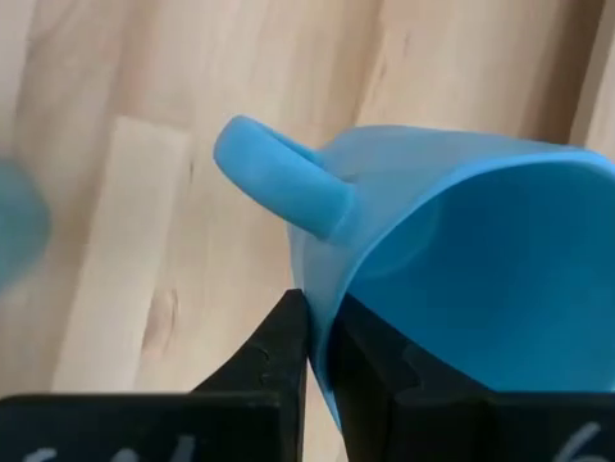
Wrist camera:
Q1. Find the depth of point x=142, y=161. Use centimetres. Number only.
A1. 22.5

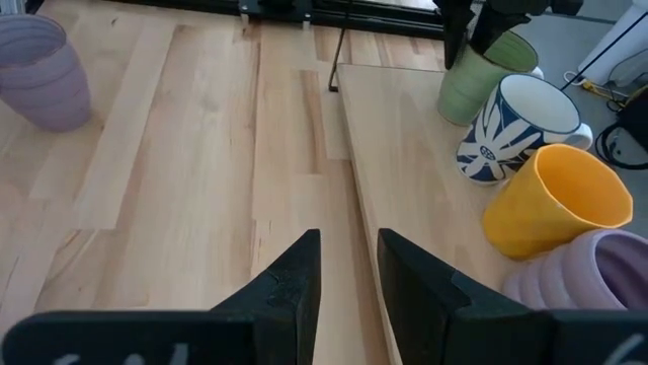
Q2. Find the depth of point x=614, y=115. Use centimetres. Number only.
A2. 208.7

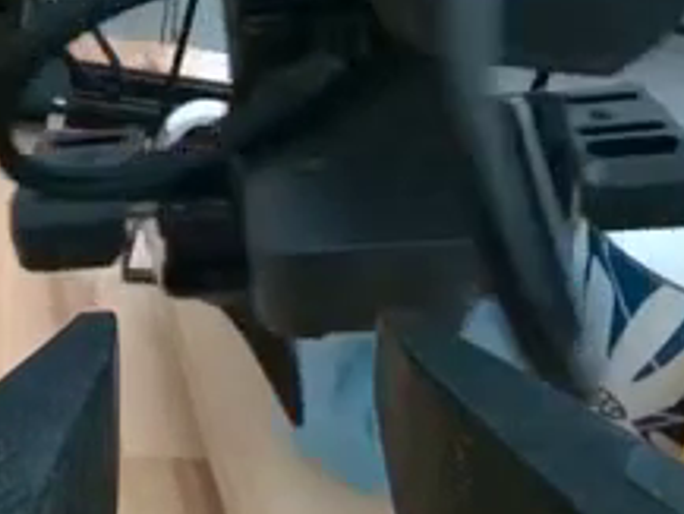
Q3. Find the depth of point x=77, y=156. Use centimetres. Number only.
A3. 28.3

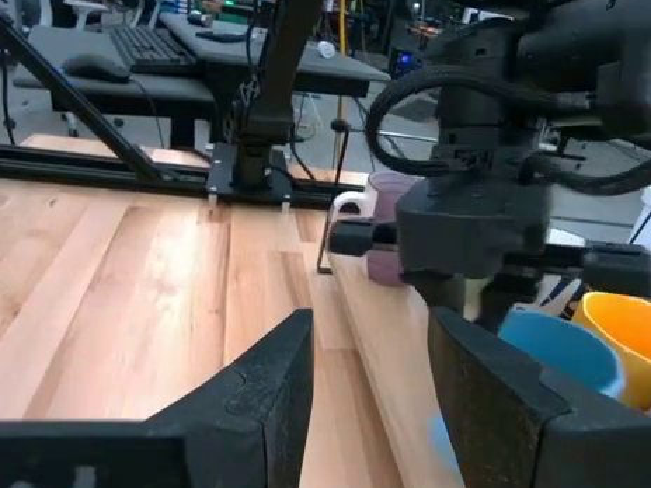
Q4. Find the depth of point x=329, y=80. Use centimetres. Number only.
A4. 108.8

